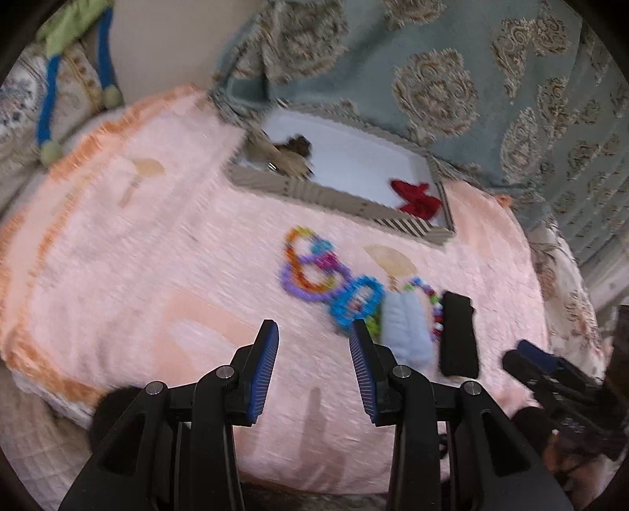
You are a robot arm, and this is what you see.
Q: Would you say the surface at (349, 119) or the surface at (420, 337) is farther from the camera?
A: the surface at (349, 119)
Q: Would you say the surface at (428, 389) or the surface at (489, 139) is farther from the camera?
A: the surface at (489, 139)
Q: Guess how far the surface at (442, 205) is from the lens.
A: 356 mm
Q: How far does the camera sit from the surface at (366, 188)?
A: 354 mm
